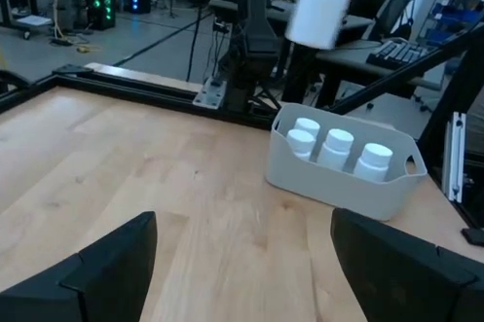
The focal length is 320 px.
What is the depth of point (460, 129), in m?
0.515
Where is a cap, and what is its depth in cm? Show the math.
Position in the image: (300, 138)
Endpoints: (287, 141), (314, 141)
Apparent span = 314 − 287 = 27 px
Real span ≈ 3.6 cm
Depth = focal length × real span ÷ apparent span = 320 × 3.6 ÷ 27 = 42.7 cm
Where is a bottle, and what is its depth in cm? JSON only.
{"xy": [373, 161], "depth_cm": 41.6}
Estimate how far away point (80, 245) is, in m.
0.308
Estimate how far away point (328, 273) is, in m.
0.324
